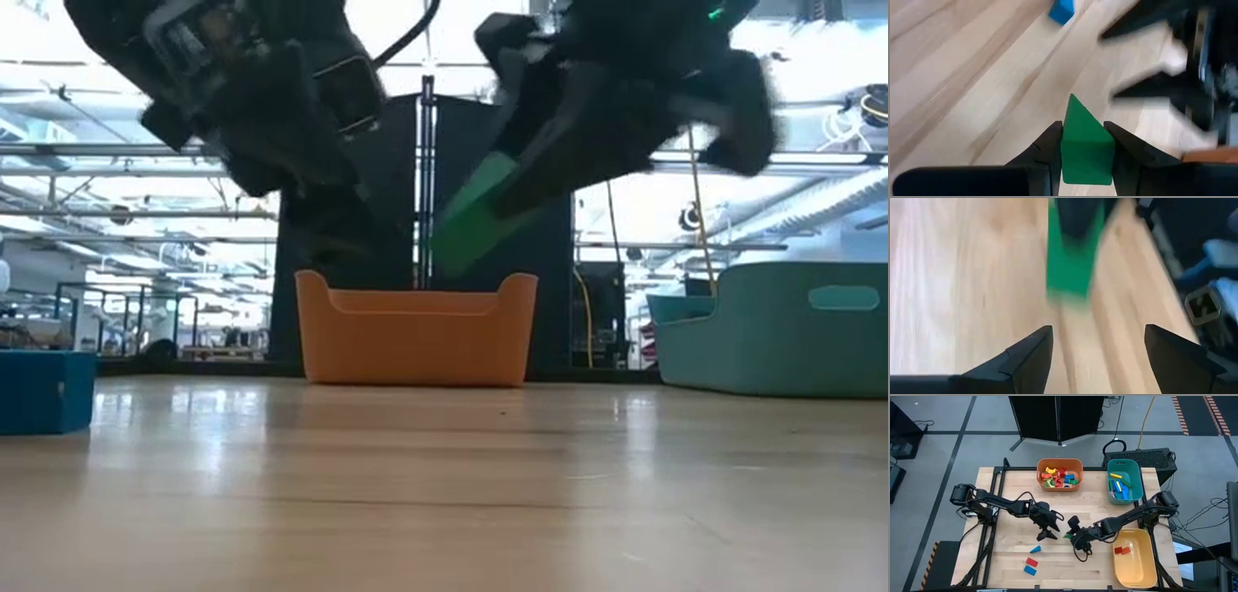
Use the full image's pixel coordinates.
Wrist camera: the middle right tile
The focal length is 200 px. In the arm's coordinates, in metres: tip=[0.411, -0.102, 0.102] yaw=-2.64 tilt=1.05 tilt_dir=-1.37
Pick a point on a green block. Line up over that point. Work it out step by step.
Green block: at (1068, 256)
Where the gripper would land: (1041, 382)
Gap right in the picture ≈ -0.024 m (measured parallel to the ground, though from here the point appears right of the landing spot)
Gap up in the picture ≈ 0.039 m
Picture right, in the arm's axes = (cos(yaw), sin(yaw)) = (cos(-2.64), sin(-2.64)) = (-0.877, -0.481)
Picture up, in the arm's axes = (-sin(yaw), cos(yaw)) = (0.481, -0.877)
Move = gap right × picture right + gap up × picture up = -0.024 × (-0.877, -0.481) + 0.039 × (0.481, -0.877) = (0.040, -0.023) m
New position = tip + move = (0.411, -0.102) + (0.040, -0.023) = (0.451, -0.125) m
Length of the move = √(0.040² + (-0.023)²) = 0.046 m
Lined up before the move (within 0.02 m)? 0.046 ≥ 0.02, so no
